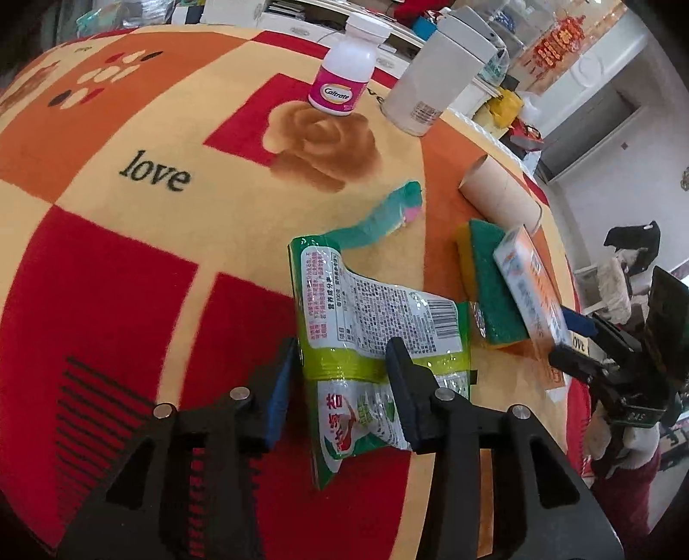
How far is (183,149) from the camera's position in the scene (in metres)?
0.149

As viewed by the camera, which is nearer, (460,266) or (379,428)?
(379,428)

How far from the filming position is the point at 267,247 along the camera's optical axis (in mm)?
148

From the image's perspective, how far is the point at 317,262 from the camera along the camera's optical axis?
4.46 inches

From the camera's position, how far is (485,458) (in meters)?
0.146

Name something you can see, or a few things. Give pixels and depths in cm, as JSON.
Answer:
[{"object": "patterned tablecloth", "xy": [129, 241], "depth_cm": 11.4}, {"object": "pink-labelled pill bottle", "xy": [344, 73], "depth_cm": 19.0}, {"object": "torn teal strip", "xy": [379, 215], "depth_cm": 18.5}, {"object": "box", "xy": [530, 284], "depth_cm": 15.7}, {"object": "tall white canister", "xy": [434, 82], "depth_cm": 21.0}, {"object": "green snack wrapper", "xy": [379, 318], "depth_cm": 12.3}]

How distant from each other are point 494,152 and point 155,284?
511 mm

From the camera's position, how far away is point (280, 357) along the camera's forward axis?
3.88 inches

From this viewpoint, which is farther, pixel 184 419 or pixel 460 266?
pixel 460 266

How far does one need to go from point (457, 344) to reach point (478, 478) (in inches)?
3.82

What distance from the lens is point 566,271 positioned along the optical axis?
33.4 cm

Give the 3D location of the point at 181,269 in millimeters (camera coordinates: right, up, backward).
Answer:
(-85, 6, -123)

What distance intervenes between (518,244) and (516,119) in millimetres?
2016

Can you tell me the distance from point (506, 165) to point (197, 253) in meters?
0.492

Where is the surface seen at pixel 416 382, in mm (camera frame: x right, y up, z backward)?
(27, -36, -87)

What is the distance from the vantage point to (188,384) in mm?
104

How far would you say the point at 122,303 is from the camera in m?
0.102

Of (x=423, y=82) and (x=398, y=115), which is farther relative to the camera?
(x=398, y=115)
